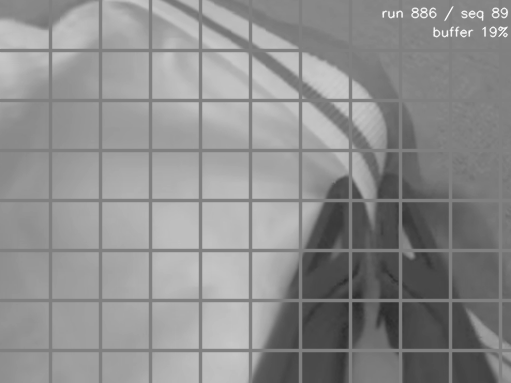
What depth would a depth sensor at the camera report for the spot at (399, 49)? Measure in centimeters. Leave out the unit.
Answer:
32.3
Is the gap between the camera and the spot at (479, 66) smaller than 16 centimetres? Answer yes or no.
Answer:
No
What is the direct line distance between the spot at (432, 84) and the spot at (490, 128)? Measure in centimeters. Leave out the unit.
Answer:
4.5
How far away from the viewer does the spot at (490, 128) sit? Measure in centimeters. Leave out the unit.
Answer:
27.5
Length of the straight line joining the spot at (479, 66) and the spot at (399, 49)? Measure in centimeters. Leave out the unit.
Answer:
5.5
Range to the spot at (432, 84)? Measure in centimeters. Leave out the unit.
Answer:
29.8
